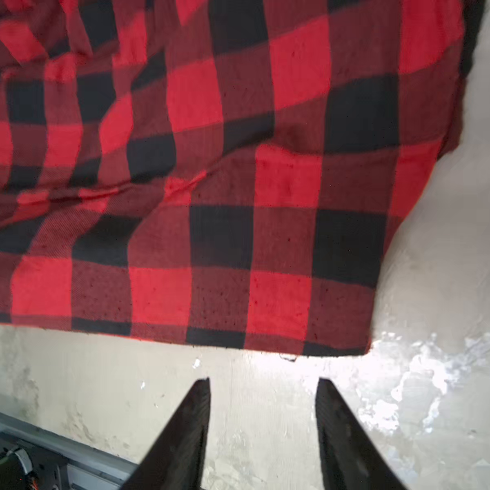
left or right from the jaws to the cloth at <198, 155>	Left
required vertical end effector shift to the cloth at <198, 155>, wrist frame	Up 5 centimeters
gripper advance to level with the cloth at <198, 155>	15 centimeters
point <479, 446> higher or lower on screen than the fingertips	Lower
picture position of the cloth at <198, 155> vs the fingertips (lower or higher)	Higher
